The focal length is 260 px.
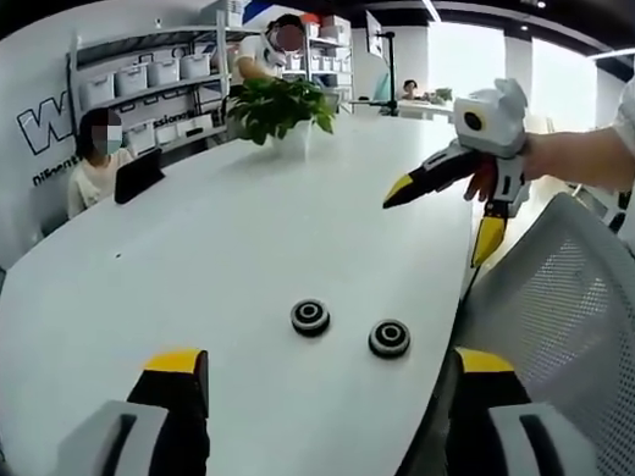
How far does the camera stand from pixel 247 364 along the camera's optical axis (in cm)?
24.6

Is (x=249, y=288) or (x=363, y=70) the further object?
(x=363, y=70)

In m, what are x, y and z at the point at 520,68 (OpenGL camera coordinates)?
(3.751, 3.244, -2.920)

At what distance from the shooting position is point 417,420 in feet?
0.583

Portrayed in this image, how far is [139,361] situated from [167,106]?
2.865m

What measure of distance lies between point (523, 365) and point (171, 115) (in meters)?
3.123

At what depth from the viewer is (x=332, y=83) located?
148.03 inches

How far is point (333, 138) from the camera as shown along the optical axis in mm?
1076

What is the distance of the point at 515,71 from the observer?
3.009m

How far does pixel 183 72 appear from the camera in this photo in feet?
5.693

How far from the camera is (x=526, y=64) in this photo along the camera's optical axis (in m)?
2.788

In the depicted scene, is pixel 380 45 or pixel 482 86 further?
pixel 482 86

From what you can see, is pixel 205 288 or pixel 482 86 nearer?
pixel 205 288

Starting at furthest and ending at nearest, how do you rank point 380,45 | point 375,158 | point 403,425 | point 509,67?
1. point 509,67
2. point 380,45
3. point 375,158
4. point 403,425

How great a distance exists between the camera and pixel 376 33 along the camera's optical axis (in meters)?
1.541

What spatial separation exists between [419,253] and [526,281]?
7.46 inches

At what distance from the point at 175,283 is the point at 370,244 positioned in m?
0.320

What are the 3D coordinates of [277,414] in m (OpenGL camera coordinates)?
(-0.041, -0.164, -0.198)

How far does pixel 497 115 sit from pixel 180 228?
579mm

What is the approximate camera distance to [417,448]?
158 millimetres

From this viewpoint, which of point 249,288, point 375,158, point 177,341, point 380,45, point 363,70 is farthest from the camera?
point 363,70

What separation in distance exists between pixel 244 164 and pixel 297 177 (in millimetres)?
276

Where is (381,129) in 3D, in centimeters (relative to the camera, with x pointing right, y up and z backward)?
(32.0, 55.5, -121.1)
